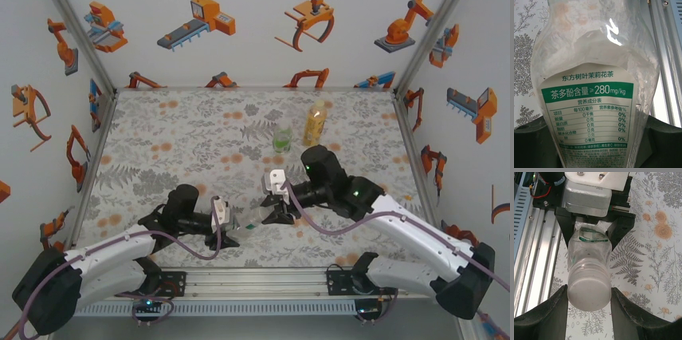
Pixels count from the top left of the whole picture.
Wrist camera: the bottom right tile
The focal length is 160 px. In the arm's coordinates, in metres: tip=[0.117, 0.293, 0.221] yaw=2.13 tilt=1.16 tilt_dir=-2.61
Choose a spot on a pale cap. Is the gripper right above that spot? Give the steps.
Pale cap: at (588, 291)
Where the gripper would land: (590, 290)
Error right in the image ≈ -0.002 m
Error up in the image ≈ -0.003 m
Image right, in the arm's axes = (cos(yaw), sin(yaw)) = (cos(2.13), sin(2.13)) = (-0.531, 0.848)
Image up, in the arm's axes = (-sin(yaw), cos(yaw)) = (-0.848, -0.531)
Move = error right × image right + error up × image up = -0.002 × (-0.531, 0.848) + (-0.003) × (-0.848, -0.531) = (0.004, 0.000) m
Target = tip + move = (0.117, 0.293) + (0.004, 0.000) = (0.121, 0.293) m
Length of the move = √(0.004² + 0.000²) = 0.004 m
Lined up (within 0.02 m)? 0.004 < 0.02, so yes
